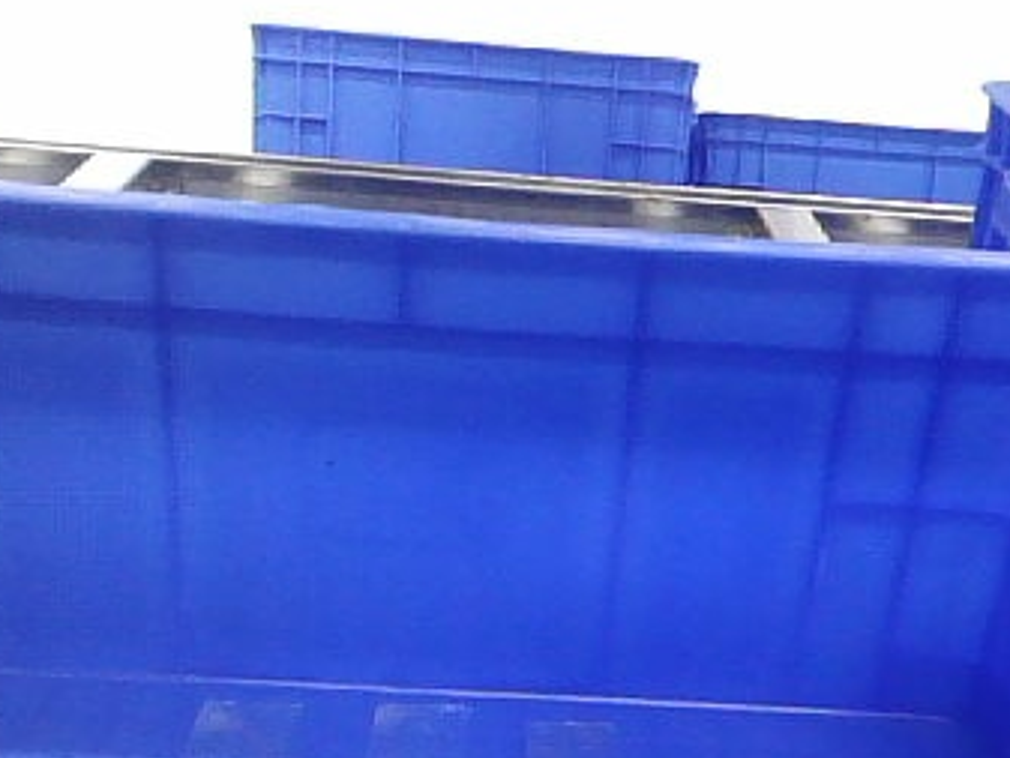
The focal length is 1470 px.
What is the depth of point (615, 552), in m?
0.47
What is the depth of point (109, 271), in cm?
42.0
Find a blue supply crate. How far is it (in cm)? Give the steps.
Pixel: (343, 94)
Endpoints: (257, 88), (690, 124)
Apparent span = √((690 - 257)² + (124 - 88)²) = 434 px
Actual span ≈ 42.4 cm
Distance = focal length · actual span / apparent span = 1470 · 42.4 / 434 = 143.6 cm
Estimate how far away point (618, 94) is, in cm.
146.1
